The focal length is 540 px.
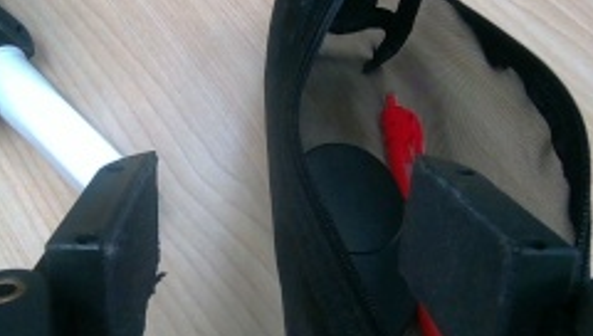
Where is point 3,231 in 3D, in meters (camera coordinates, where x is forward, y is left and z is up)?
(0.193, 0.112, -0.024)

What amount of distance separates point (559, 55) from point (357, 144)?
0.137 m

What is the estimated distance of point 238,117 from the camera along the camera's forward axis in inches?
9.58

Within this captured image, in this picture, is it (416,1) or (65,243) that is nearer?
(65,243)

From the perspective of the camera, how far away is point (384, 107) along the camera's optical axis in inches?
10.17

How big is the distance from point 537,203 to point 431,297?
0.342 ft

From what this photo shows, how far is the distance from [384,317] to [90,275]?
0.501 feet

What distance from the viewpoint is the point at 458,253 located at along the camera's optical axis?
0.283 feet

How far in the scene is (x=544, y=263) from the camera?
74mm

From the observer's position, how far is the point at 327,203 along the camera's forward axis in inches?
8.69

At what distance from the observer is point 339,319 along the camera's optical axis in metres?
0.131

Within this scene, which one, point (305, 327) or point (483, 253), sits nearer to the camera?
point (483, 253)

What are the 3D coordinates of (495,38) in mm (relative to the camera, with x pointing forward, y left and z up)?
(190, -66, 44)

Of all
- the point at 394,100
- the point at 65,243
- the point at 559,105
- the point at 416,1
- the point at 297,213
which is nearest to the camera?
the point at 65,243

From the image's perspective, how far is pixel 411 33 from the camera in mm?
257

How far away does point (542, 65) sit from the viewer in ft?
0.571

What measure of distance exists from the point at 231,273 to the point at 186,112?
7.7 cm

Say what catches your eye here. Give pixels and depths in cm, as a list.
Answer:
- pouch (324, 285): 13.4 cm
